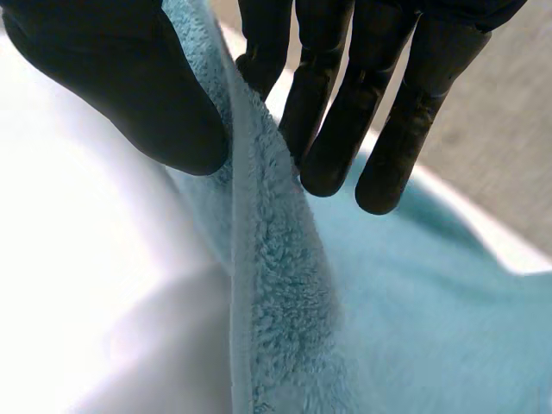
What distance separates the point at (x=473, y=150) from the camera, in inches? 22.6 inches from the camera.
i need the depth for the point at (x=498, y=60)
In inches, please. The depth is 20.0 inches.
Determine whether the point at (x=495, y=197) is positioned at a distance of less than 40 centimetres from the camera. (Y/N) N
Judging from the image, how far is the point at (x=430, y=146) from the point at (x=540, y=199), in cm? Just about 18.7 centimetres.
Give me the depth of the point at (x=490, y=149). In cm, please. 55.9 centimetres or so.
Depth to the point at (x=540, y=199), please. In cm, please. Estimated at 53.7 centimetres.
